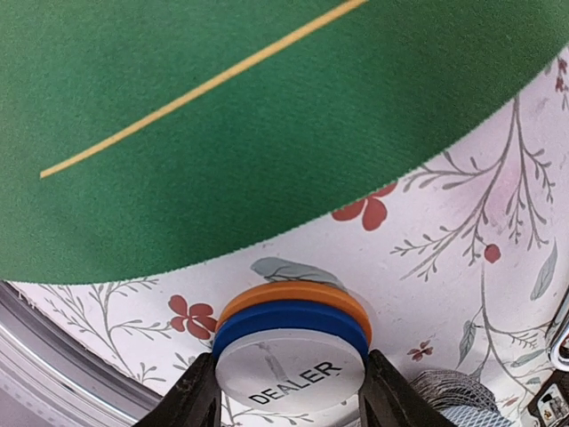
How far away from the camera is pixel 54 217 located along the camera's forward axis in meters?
0.069

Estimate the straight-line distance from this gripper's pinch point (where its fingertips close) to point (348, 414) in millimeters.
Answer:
54

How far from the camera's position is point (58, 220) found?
2.73 inches

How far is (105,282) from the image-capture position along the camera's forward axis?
3.08 inches

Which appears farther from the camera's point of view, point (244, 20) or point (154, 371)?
point (154, 371)

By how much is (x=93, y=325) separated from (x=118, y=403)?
2.97 inches

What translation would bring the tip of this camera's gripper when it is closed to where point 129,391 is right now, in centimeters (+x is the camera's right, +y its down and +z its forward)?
(-8.8, 4.8, 3.9)

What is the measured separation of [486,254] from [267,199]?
0.218 ft

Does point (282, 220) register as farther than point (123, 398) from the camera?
No

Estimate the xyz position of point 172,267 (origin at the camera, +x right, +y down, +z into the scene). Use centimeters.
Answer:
(-3.0, 1.5, 7.5)

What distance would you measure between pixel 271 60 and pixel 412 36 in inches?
1.14

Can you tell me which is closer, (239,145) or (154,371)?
(239,145)

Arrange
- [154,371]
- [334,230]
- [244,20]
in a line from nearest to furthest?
[244,20]
[334,230]
[154,371]

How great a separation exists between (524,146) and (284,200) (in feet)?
0.214

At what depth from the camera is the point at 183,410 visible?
0.202 ft

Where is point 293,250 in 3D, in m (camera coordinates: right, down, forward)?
(0.002, 0.010, 0.075)

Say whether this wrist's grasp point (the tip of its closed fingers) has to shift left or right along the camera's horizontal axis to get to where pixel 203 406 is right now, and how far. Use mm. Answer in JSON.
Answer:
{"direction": "left", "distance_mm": 26}

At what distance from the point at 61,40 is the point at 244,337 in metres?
0.089

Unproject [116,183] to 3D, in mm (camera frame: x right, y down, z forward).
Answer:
(-41, -7, 65)

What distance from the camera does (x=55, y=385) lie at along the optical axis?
0.121 metres

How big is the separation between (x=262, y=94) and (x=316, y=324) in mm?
58

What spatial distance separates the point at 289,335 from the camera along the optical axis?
76 millimetres

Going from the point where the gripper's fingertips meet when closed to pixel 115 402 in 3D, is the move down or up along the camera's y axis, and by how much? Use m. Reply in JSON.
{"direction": "down", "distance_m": 0.053}

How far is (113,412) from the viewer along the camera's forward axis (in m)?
0.127

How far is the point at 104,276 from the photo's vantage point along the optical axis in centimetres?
7.7

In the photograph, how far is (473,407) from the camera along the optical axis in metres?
0.082

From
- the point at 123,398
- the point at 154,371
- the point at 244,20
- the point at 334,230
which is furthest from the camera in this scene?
the point at 123,398
